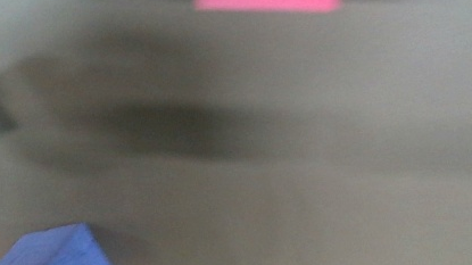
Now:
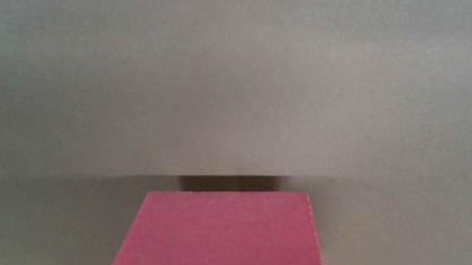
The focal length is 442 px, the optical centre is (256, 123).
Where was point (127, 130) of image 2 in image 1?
out of view
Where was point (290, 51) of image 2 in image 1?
[27, 33]
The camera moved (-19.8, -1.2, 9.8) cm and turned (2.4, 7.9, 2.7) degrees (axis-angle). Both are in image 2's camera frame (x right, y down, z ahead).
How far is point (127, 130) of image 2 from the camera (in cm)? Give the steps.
Same point in image 1: out of view, so can't triangulate
Depth by eye ~ 17.4 cm
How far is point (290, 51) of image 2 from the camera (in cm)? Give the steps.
Same point in image 1: (27, 33)
Lens distortion: small
With the camera's turn undone = (27, 33) rotated by (-2.4, -7.9, -2.7) degrees = (-59, 58)
Shift in x = -59 - 290 = -349 px
Pixels from centre = -59 - 256 = -315 px
Depth = (focal length * move right - pixels from centre * move ahead) / shift = (442 * (-19.8) - (-315) * 9.8) / (-349) = (-8751.6 - (-3087)) / (-349) = -5664.6 / (-349) = 16.2 cm
